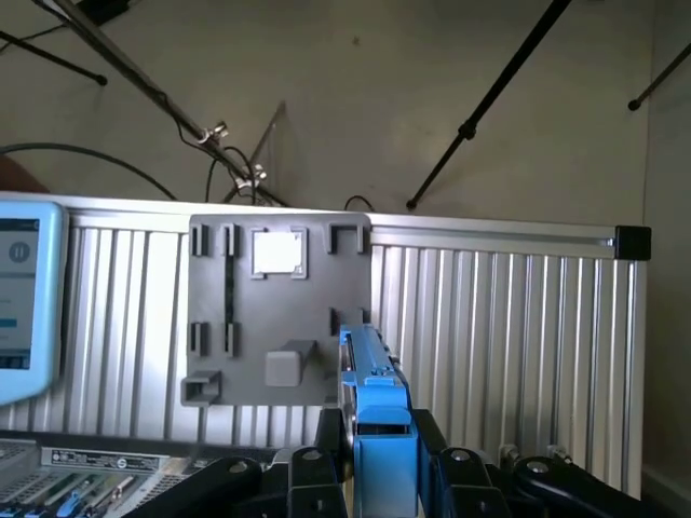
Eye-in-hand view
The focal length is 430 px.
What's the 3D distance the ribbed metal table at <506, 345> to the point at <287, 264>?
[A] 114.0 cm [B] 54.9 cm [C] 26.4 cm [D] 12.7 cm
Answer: C
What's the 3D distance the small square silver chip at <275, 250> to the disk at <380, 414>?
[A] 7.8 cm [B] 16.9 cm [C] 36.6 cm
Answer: C
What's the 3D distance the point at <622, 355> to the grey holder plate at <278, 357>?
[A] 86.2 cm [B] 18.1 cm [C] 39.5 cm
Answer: C
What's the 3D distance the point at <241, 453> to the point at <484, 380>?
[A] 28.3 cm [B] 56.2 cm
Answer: A
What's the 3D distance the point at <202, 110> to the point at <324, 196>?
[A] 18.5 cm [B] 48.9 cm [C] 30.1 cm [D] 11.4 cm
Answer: B
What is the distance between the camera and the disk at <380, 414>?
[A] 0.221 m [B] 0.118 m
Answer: B
